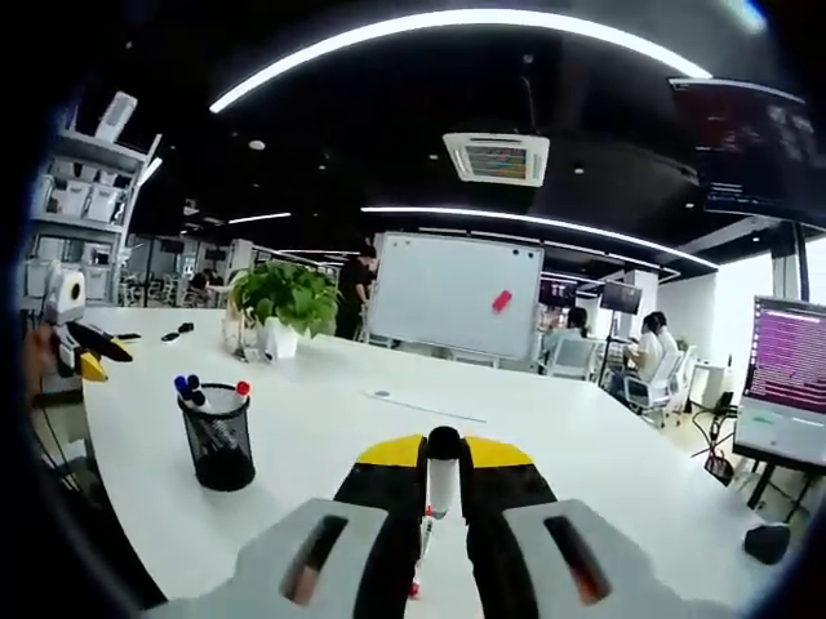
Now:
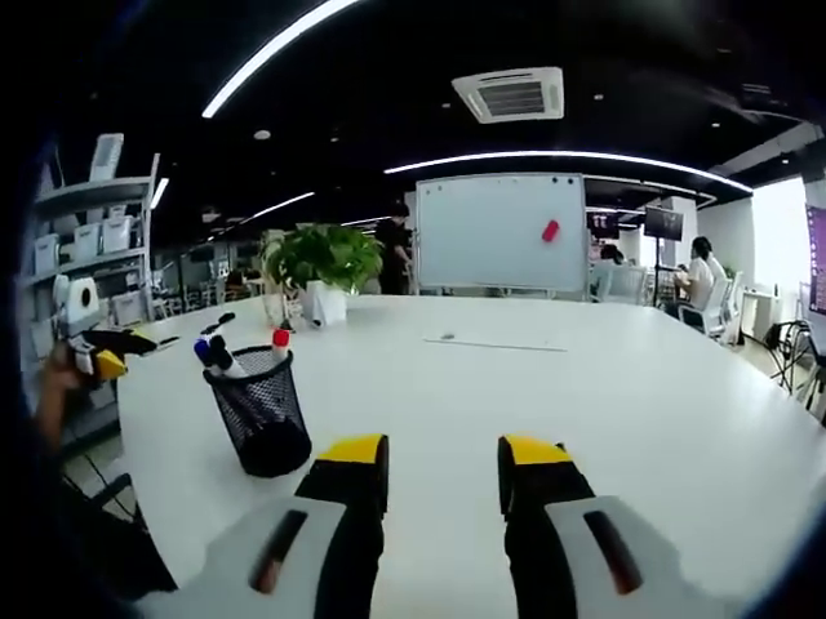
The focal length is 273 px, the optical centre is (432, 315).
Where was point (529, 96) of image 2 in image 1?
[513, 161]
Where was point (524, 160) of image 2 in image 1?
[496, 221]
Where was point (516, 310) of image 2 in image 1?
[460, 374]
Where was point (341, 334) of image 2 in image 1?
[290, 373]
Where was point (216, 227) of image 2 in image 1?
[191, 222]
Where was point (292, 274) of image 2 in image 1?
[253, 305]
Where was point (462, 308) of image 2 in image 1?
[404, 365]
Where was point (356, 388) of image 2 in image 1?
[296, 429]
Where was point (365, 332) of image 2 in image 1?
[311, 374]
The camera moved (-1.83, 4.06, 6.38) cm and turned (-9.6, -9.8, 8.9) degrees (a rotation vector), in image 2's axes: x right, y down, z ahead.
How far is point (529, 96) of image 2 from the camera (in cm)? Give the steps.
Same point in image 1: (513, 161)
Lens distortion: too large to triangulate
Estimated depth ≈ 178.1 cm
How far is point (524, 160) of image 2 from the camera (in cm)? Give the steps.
Same point in image 1: (496, 221)
Lens distortion: too large to triangulate
Estimated depth ≈ 381.0 cm
